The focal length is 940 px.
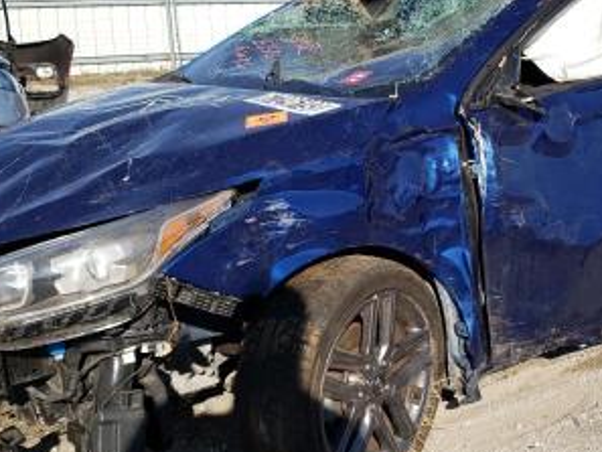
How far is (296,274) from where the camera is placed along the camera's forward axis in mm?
2679

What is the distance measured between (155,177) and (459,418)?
1508mm

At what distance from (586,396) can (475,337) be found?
2.67ft

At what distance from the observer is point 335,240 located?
266cm

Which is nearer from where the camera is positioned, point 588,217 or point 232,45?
point 588,217

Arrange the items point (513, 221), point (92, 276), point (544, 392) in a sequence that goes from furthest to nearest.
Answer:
point (544, 392) → point (513, 221) → point (92, 276)

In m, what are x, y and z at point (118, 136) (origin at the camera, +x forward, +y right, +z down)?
(2.87, -0.54, -0.27)

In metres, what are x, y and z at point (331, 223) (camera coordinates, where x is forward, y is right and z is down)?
(2.64, 0.09, -0.01)

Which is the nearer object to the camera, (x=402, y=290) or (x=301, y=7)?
(x=402, y=290)

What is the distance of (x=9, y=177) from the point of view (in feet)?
8.95

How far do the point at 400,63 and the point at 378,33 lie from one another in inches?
16.7

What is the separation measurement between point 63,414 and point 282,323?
0.62 m

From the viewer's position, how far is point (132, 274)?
2.43m

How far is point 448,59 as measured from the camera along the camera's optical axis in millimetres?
2984

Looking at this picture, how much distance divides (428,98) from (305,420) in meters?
1.03

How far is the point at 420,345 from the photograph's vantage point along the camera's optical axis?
290 cm

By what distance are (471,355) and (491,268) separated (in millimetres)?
289

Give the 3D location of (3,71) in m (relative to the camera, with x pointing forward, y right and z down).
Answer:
(6.02, -1.83, -0.95)

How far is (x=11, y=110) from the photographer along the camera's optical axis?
19.5ft

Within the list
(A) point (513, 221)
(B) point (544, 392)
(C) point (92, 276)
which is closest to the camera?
(C) point (92, 276)

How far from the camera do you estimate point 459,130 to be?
2847 millimetres

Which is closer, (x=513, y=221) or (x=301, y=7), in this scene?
(x=513, y=221)

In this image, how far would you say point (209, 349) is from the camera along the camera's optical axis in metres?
2.74
